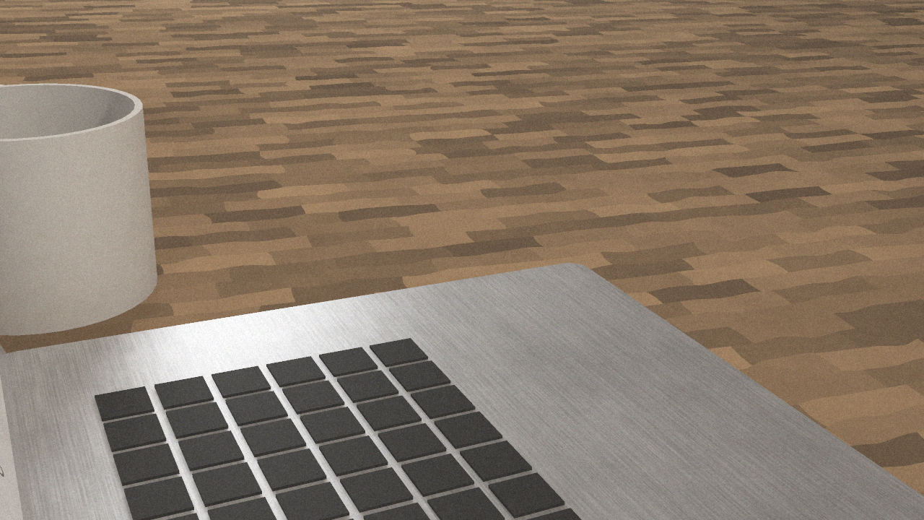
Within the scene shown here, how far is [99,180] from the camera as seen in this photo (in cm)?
40.9

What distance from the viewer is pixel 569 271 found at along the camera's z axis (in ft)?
1.499

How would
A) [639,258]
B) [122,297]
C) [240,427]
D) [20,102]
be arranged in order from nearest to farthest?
[240,427], [122,297], [20,102], [639,258]

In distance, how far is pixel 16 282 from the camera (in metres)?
0.405

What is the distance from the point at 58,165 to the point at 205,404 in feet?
0.384

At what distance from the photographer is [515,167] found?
0.634 metres

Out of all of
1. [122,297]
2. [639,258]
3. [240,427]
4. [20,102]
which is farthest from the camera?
[639,258]

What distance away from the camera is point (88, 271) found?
0.416 meters

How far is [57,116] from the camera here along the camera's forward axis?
1.544ft

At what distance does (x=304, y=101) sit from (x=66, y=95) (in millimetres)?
309

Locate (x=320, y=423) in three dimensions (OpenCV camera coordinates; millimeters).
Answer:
(-44, 51, 335)

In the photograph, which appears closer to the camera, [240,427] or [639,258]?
[240,427]

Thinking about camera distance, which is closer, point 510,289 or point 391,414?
point 391,414

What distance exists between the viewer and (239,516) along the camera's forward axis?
0.289m

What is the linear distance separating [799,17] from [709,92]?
0.420m

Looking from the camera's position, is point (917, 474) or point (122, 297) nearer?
point (917, 474)

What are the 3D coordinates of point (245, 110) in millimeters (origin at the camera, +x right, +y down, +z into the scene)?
(-149, -103, 738)

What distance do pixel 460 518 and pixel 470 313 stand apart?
133 mm

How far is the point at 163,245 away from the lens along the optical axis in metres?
0.503

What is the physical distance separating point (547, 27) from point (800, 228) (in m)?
0.580

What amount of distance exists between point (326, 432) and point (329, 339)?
6.6cm

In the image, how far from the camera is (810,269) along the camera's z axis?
0.499 metres

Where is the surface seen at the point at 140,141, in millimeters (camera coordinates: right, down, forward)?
(-129, -47, 430)
